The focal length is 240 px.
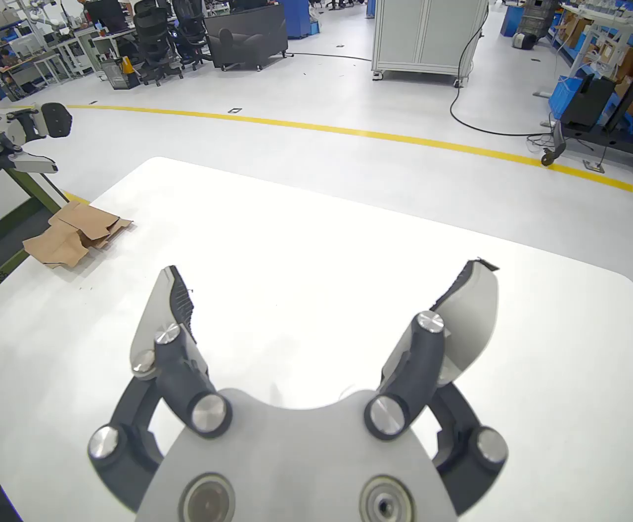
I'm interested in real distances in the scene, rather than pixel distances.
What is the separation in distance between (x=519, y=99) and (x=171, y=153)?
3177 mm

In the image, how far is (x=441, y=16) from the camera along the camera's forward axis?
1.95 m

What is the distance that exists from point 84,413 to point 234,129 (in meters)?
2.16

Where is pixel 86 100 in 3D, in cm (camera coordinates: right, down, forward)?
(-288.6, -200.6, 298.1)

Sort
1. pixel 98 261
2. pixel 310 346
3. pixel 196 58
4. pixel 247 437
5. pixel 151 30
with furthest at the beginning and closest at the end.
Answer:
pixel 196 58 → pixel 151 30 → pixel 98 261 → pixel 310 346 → pixel 247 437

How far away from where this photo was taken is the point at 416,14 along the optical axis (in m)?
2.00

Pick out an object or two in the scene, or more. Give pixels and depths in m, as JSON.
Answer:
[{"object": "carton", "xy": [74, 234], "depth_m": 0.419}]

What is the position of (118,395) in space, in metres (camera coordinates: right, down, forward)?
(-0.233, 0.183, 0.287)

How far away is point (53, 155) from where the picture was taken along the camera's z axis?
2.07 meters

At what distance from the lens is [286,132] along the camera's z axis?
1.91 meters

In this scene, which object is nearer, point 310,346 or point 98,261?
point 310,346

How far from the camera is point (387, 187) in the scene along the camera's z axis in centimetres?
139.7

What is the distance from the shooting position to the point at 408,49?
2220mm

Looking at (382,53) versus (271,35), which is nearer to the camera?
(382,53)

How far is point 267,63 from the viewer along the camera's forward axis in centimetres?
316.9

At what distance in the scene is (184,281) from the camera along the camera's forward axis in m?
0.37

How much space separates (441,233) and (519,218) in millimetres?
1201

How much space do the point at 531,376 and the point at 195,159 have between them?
2.02 m
